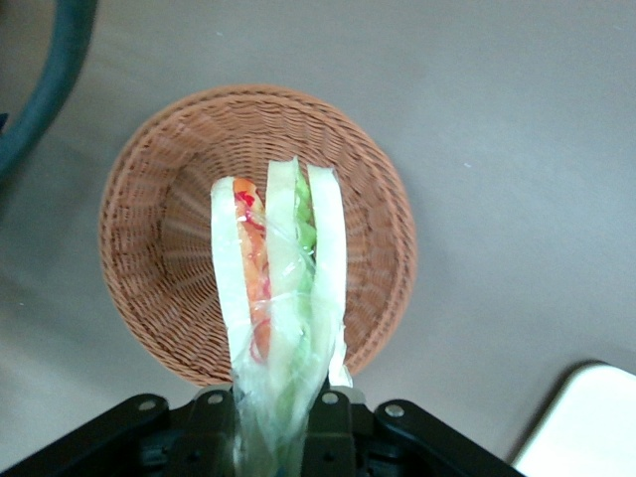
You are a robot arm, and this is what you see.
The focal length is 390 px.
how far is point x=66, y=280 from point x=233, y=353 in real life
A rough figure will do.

approx 16 inches

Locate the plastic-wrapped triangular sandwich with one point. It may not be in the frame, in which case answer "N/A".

x=278, y=297

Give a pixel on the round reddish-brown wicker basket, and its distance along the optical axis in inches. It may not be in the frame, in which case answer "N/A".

x=148, y=199, 15 inches

